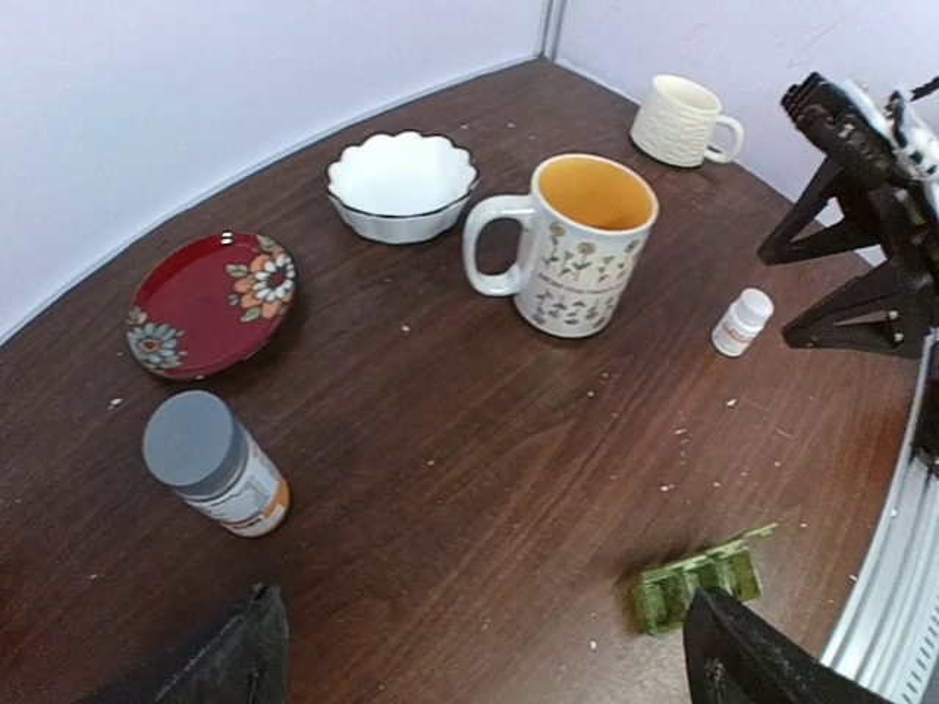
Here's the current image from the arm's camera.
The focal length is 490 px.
[INFO] the small white bottle at (748, 314) distance (gripper tips): 354mm
[INFO] the cream mug at (555, 277) ahead of fingertips along the tool axis: 268mm
[INFO] tool-frame planar end effector move to the cream mug at (555, 277): Right 46mm and up 4mm
[INFO] side shift to align with the red plate at (207, 308): Left 237mm
[INFO] the red plate at (207, 308) z-depth: 372mm
